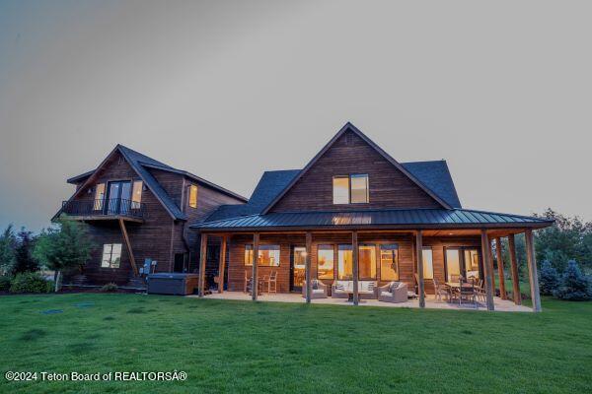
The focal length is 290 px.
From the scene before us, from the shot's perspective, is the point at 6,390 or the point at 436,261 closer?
the point at 6,390

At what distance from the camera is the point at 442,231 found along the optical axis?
13352 millimetres

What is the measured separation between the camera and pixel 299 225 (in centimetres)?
1219

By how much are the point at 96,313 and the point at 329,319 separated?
7260 millimetres

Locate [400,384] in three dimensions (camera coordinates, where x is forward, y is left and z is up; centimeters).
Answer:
(401, -142, -257)

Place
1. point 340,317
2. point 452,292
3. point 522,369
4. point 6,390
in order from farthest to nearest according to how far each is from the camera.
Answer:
1. point 452,292
2. point 340,317
3. point 522,369
4. point 6,390

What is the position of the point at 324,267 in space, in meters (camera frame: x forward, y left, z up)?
(14.93, -1.43, -3.59)

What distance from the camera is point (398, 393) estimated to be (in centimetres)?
374

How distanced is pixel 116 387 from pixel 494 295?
57.3 feet

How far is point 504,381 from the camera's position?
418 cm

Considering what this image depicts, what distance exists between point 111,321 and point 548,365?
9771mm

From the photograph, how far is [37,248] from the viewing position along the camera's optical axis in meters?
14.8

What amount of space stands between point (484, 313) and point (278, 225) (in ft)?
26.1

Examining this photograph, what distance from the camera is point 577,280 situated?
1361 centimetres

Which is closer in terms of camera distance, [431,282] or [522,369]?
[522,369]

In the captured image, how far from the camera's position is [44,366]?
4.58m

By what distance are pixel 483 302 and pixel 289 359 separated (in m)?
10.8

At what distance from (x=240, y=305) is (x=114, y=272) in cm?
1053

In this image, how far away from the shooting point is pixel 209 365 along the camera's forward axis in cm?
467

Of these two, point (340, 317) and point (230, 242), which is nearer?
point (340, 317)

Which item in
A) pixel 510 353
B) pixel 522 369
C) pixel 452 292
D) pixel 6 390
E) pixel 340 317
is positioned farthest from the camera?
pixel 452 292

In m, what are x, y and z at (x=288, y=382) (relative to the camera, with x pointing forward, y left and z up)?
(4.04, 0.10, -2.56)

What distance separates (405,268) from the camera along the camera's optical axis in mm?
14094
